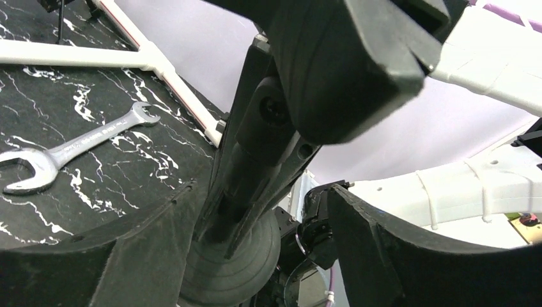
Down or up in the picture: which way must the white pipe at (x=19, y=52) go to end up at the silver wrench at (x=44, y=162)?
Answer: Down.
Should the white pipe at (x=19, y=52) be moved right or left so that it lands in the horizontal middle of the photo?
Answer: Right.
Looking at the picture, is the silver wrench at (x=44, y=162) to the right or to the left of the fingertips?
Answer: Left.
